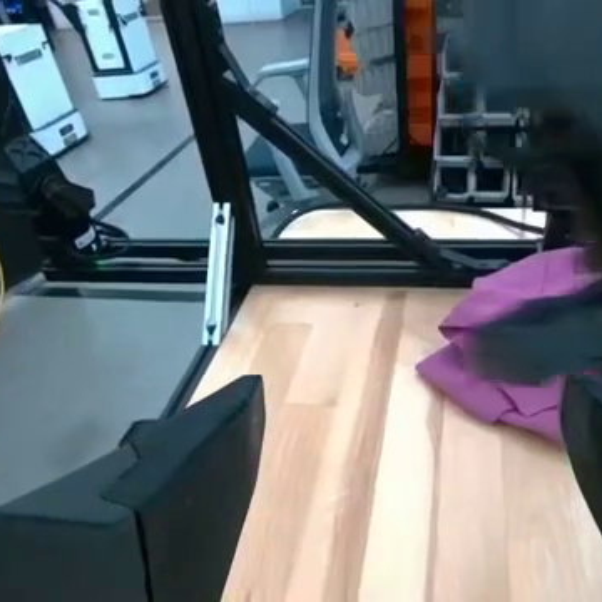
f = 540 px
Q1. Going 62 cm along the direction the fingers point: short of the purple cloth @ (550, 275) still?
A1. No

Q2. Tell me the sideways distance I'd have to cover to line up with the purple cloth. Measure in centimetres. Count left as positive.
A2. -16.4

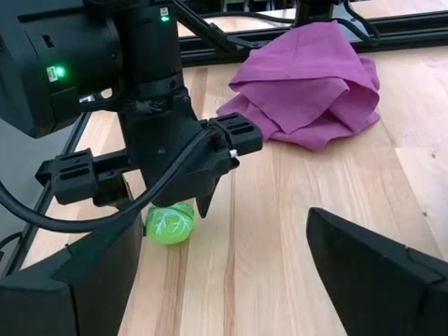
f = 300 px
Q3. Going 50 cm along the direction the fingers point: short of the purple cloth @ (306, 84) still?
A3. No

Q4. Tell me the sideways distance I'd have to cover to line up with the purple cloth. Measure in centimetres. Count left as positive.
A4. -12.3

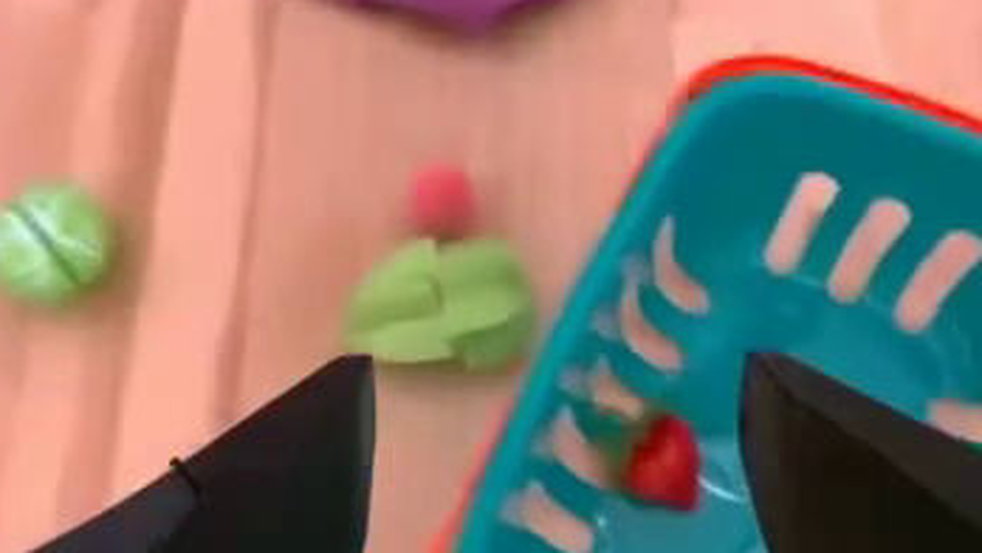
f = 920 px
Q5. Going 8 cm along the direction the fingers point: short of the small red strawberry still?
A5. Yes

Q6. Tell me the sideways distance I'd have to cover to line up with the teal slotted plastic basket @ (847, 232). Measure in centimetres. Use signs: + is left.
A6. -13.4

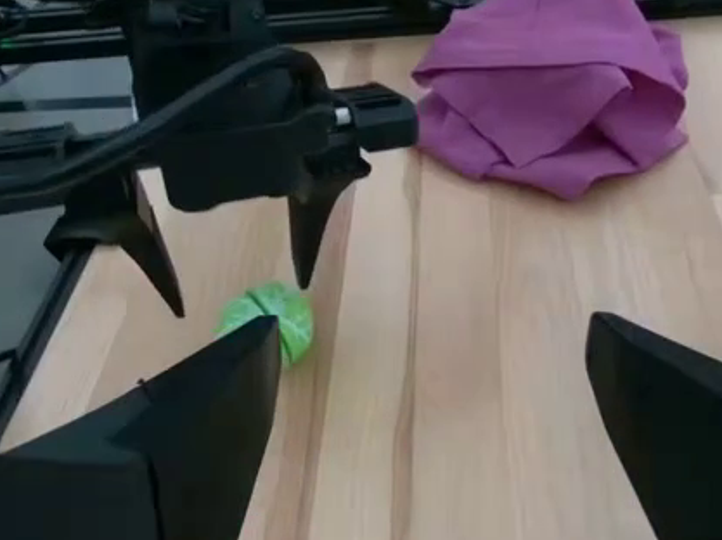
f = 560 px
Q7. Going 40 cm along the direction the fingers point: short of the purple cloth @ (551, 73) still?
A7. No

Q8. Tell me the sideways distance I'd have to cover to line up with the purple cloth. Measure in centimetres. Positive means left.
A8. -10.1

